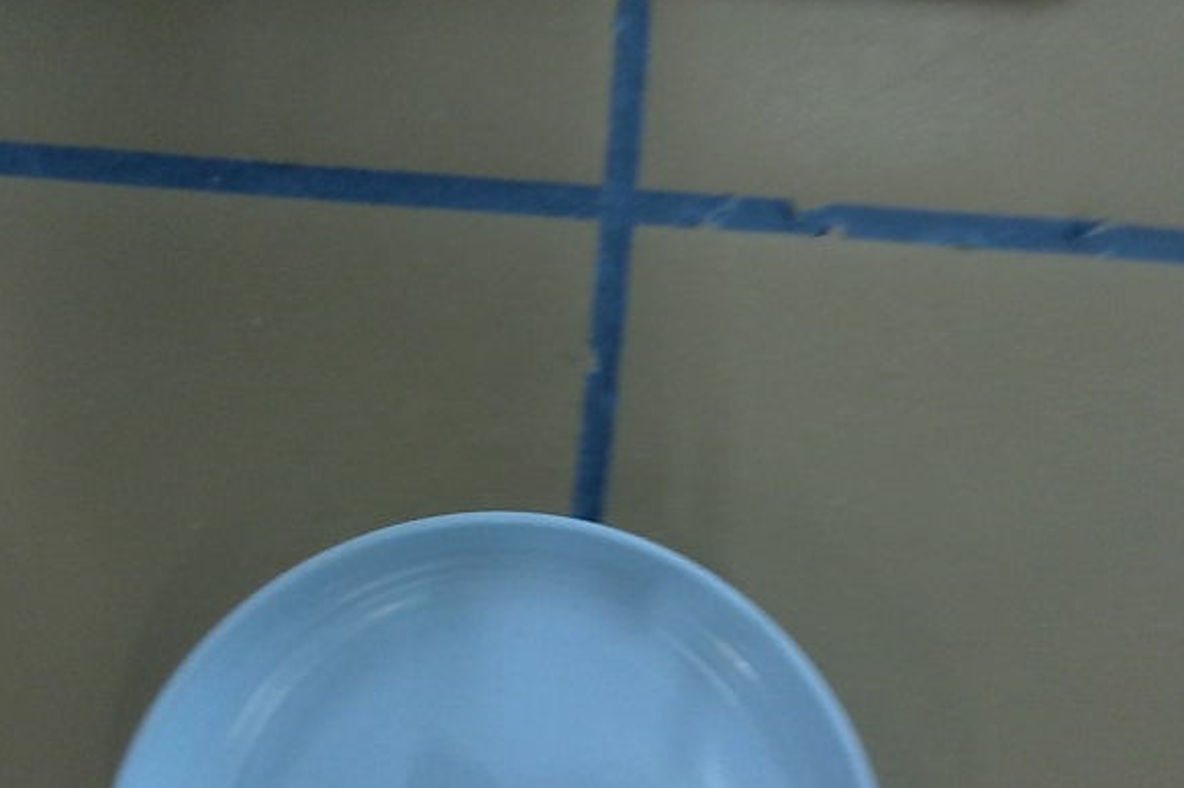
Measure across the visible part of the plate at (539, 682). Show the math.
Actual size ≈ 17.7 cm
Opposite edges: (139, 732), (852, 732)
Apparent size = 852 − 139 = 713 px
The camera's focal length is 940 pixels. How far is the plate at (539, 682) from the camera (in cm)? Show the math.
Distance = focal length × actual size / apparent size = 940 × 17.7 / 713 = 23.3 cm
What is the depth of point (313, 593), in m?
0.241
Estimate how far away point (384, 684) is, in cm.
25.5
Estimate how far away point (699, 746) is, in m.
0.256
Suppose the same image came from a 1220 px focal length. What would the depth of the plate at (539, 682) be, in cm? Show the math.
Distance = focal length × actual size / apparent size = 1220 × 17.7 / 713 = 30.3 cm
